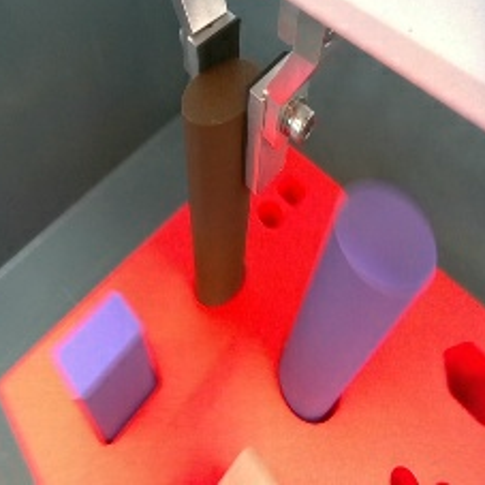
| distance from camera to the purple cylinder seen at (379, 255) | 10.3 cm |
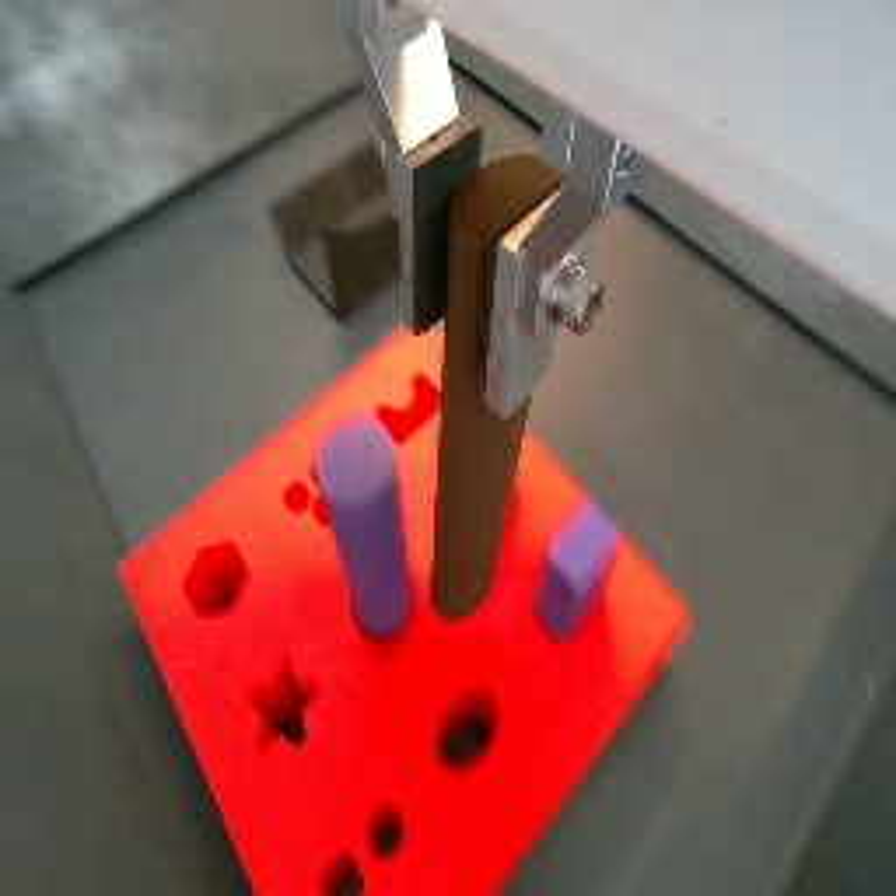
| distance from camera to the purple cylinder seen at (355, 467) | 22.0 cm |
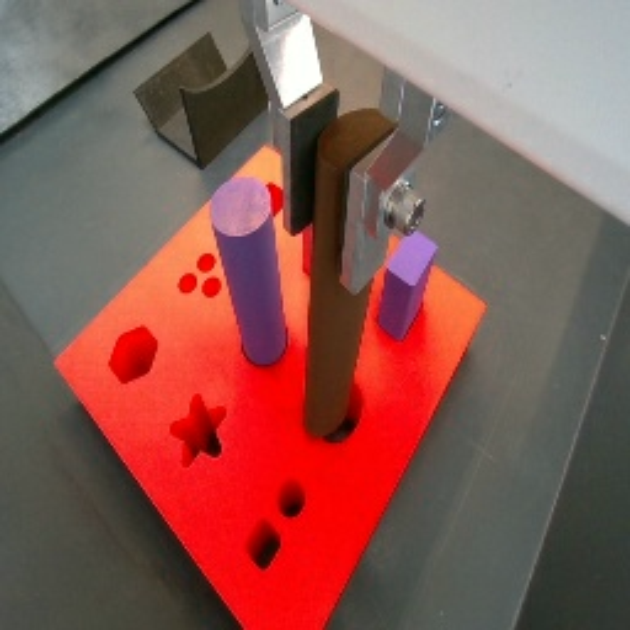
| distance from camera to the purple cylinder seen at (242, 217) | 19.5 cm |
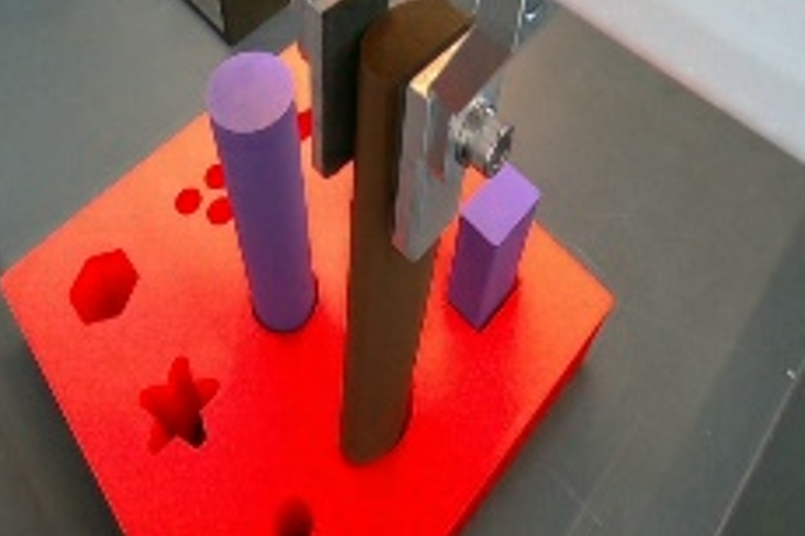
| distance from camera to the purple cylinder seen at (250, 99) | 19.7 cm |
